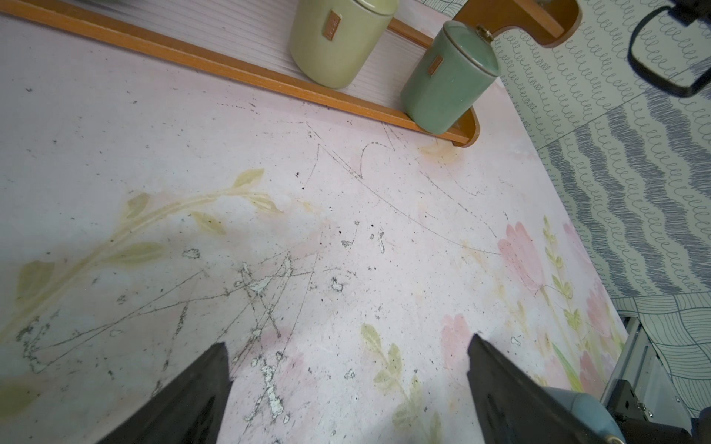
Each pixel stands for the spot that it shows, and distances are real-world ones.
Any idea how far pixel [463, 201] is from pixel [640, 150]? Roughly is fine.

44 centimeters.

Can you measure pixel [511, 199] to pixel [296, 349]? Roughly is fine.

41 centimeters.

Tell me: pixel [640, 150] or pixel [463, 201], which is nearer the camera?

Pixel [463, 201].

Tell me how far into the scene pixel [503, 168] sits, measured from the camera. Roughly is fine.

45 centimeters.

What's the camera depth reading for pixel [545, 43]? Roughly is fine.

28 centimeters.

